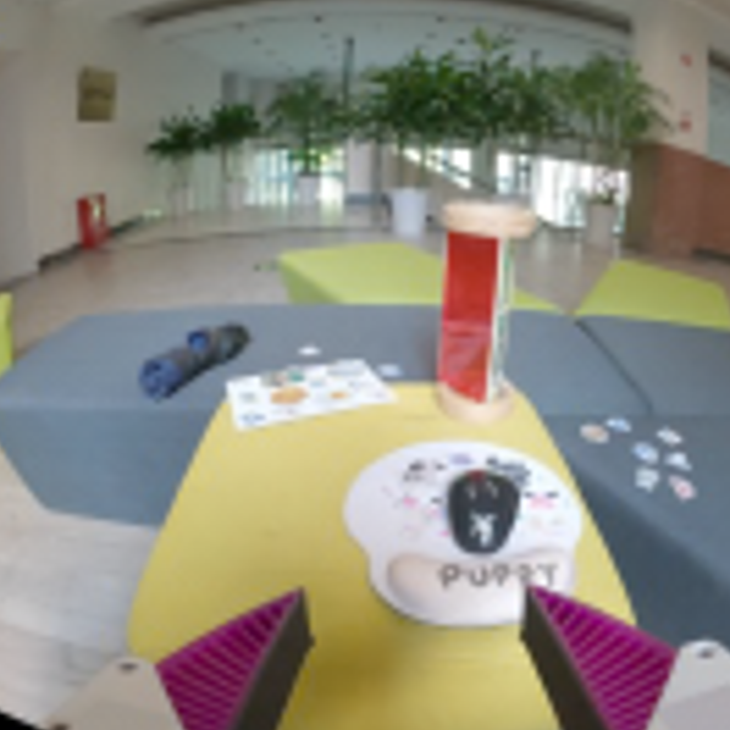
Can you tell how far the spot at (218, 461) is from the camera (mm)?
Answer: 512 mm.
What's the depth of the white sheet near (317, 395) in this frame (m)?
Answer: 0.64 m.
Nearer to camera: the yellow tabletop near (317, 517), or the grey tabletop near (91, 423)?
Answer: The yellow tabletop.
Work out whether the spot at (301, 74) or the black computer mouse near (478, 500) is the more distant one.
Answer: The spot at (301, 74).
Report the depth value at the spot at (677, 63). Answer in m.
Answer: 3.31 m.
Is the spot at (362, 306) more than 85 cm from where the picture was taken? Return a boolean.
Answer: True
